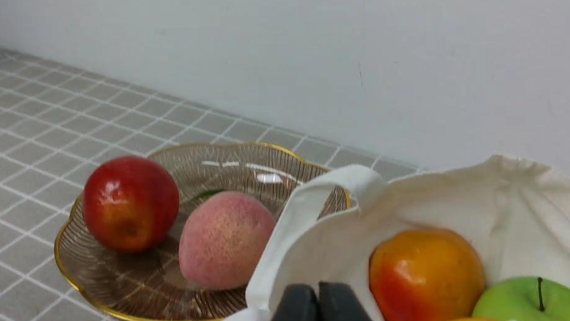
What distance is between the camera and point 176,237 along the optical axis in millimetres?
467

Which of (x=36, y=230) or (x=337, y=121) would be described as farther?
(x=337, y=121)

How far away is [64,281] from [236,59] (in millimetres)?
321

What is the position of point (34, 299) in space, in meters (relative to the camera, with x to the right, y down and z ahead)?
(-0.179, 0.100, 0.402)

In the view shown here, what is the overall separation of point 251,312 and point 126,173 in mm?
156

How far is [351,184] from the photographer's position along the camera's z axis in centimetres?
36.3

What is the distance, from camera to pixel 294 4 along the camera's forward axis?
0.569 metres

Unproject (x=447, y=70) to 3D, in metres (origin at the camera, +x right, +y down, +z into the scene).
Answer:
(0.149, -0.083, 0.520)

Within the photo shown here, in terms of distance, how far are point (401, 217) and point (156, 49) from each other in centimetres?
41.9

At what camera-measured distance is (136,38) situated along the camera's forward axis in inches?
27.76

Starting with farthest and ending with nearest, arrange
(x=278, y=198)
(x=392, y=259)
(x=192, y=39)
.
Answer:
1. (x=192, y=39)
2. (x=278, y=198)
3. (x=392, y=259)

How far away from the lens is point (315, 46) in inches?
22.87

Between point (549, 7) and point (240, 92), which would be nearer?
point (549, 7)

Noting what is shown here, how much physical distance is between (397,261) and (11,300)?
27.5 cm

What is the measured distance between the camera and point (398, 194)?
392 mm

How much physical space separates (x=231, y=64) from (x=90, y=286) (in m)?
0.327

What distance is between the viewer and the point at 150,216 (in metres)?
0.423

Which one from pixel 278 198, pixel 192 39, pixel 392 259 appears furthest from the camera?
pixel 192 39

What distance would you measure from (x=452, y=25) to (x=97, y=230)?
343mm

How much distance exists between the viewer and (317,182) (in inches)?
14.80

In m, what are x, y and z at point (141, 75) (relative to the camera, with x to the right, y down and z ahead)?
(-0.186, -0.110, 0.733)

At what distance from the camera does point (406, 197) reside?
0.396m

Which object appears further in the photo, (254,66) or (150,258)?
(254,66)
